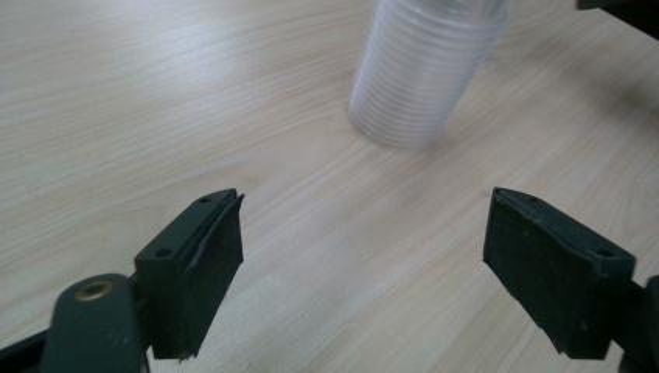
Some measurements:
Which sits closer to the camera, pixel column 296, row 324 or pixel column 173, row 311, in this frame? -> pixel column 173, row 311
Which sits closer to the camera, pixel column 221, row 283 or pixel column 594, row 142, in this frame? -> pixel column 221, row 283
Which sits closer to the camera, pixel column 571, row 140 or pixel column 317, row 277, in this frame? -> pixel column 317, row 277
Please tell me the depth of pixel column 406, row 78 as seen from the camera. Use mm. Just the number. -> 190
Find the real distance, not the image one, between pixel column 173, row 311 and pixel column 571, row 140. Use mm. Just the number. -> 313
